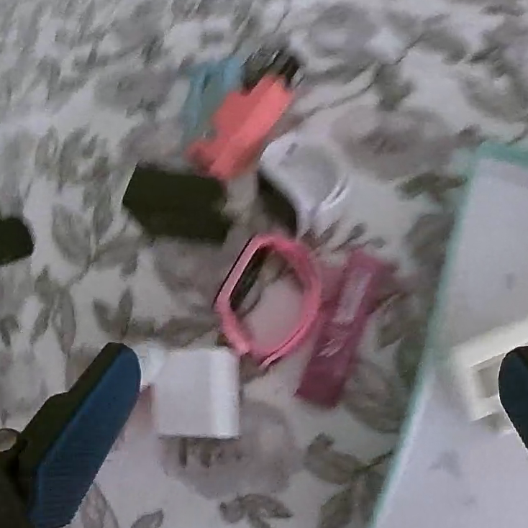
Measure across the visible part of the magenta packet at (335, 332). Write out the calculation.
Actual span ≈ 7.9 cm
Endpoints: (306, 400), (369, 254)
Span in the image = √((369 − 306)² + (400 − 254)²) = 159 px
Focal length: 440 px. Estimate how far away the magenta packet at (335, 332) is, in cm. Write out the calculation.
Depth = focal length × actual span ÷ span in the image = 440 × 7.9 ÷ 159 = 21.9 cm
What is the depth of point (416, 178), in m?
0.250
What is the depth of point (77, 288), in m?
0.250
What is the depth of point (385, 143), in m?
0.265
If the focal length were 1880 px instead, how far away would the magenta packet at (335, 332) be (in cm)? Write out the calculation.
Depth = focal length × actual span ÷ span in the image = 1880 × 7.9 ÷ 159 = 93.4 cm
